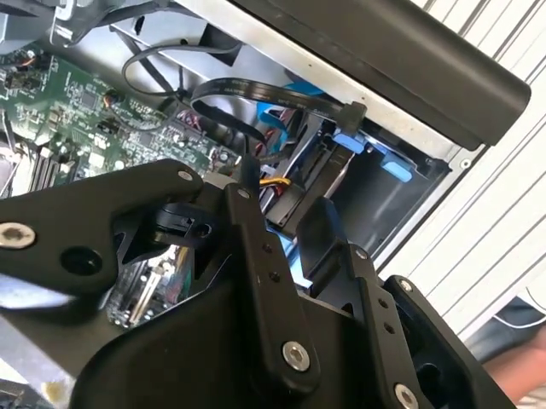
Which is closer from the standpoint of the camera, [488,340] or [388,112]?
[388,112]

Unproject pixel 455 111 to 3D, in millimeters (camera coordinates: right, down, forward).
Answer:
(84, -42, 152)

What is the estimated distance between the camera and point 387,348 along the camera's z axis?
7.6 centimetres

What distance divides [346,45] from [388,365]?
0.124m

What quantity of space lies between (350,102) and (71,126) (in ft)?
0.914

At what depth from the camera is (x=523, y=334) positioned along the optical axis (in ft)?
2.113

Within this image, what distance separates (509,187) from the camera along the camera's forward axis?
14.04 inches

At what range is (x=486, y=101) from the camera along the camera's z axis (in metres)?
0.151

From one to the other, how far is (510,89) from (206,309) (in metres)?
0.163

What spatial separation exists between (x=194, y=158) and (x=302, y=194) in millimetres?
165

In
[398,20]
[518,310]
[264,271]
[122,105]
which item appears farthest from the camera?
[518,310]

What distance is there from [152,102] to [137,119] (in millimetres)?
21

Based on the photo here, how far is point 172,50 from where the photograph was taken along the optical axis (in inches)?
8.28

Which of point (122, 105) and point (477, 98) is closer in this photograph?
point (477, 98)

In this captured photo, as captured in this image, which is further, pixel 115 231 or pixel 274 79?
pixel 274 79

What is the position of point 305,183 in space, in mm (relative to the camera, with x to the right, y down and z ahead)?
(19, -12, 191)

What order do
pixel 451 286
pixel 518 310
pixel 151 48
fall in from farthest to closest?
1. pixel 518 310
2. pixel 451 286
3. pixel 151 48

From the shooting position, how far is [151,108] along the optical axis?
30.6 cm

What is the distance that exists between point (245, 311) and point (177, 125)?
0.879 ft

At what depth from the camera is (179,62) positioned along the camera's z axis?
0.702 ft

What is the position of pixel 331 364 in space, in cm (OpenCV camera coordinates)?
(1.3, 3.5, 7.4)

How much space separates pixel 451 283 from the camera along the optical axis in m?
0.414

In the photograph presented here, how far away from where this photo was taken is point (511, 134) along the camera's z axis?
0.333 metres
